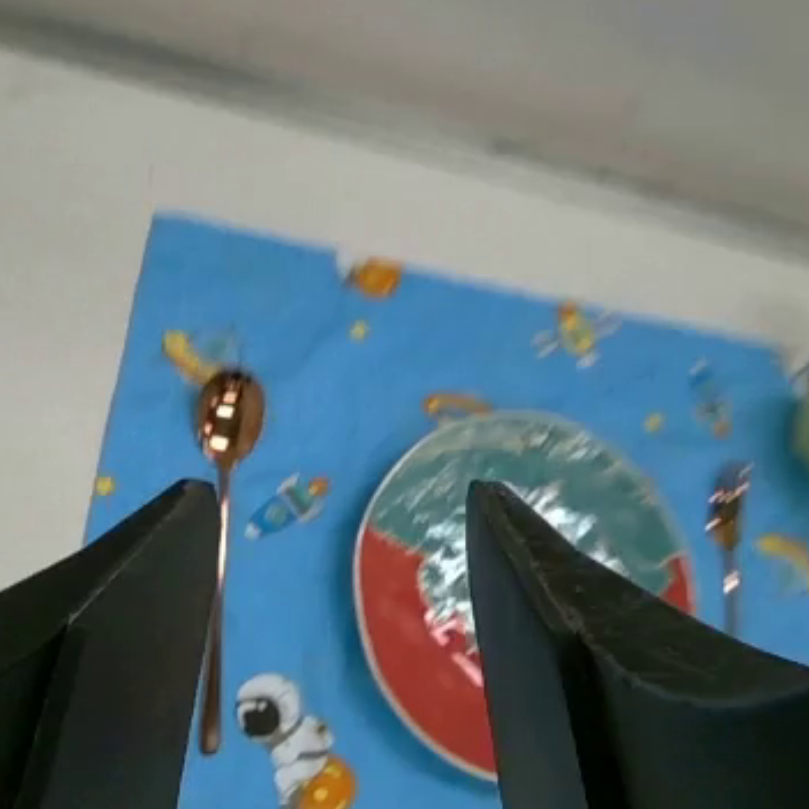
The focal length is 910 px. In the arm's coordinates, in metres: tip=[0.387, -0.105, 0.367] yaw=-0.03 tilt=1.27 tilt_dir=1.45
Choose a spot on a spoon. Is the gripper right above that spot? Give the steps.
Spoon: pixel (233, 402)
Where the gripper would land: (171, 669)
Error right in the picture ≈ 0.025 m
Error up in the picture ≈ 0.150 m
Picture right, in the arm's axes = (cos(yaw), sin(yaw)) = (cos(-0.03), sin(-0.03)) = (1.000, -0.030)
Picture up, in the arm's axes = (-sin(yaw), cos(yaw)) = (0.030, 1.000)
Move = error right · picture right + error up · picture up = 0.025 · (1.000, -0.030) + 0.150 · (0.030, 1.000) = (0.030, 0.149) m
Goal = tip + move = (0.387, -0.105) + (0.030, 0.149) = (0.417, 0.044) m
Distance to move = √(0.030² + 0.149²) = 0.152 m
Lined up (within 0.02 m)? 0.152 ≥ 0.02, so no
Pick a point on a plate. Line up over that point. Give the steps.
Plate: pixel (413, 605)
Where the gripper would land: (171, 669)
Error right in the picture ≈ 0.131 m
Error up in the picture ≈ 0.037 m
Picture right, in the arm's axes = (cos(yaw), sin(yaw)) = (cos(-0.03), sin(-0.03)) = (1.000, -0.030)
Picture up, in the arm's axes = (-sin(yaw), cos(yaw)) = (0.030, 1.000)
Move = error right · picture right + error up · picture up = 0.131 · (1.000, -0.030) + 0.037 · (0.030, 1.000) = (0.132, 0.033) m
Goal = tip + move = (0.387, -0.105) + (0.132, 0.033) = (0.519, -0.072) m
Distance to move = √(0.132² + 0.033²) = 0.136 m
Lined up to begin with (within 0.02 m)? 0.136 ≥ 0.02, so no
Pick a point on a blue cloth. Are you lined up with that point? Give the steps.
Blue cloth: pixel (346, 360)
Where the gripper would land: (171, 669)
Error right in the picture ≈ 0.093 m
Error up in the picture ≈ 0.187 m
Picture right, in the arm's axes = (cos(yaw), sin(yaw)) = (cos(-0.03), sin(-0.03)) = (1.000, -0.030)
Picture up, in the arm's axes = (-sin(yaw), cos(yaw)) = (0.030, 1.000)
Move = error right · picture right + error up · picture up = 0.093 · (1.000, -0.030) + 0.187 · (0.030, 1.000) = (0.099, 0.184) m
Goal = tip + move = (0.387, -0.105) + (0.099, 0.184) = (0.486, 0.079) m
Distance to move = √(0.099² + 0.184²) = 0.209 m
Lined up (within 0.02 m)? 0.209 ≥ 0.02, so no
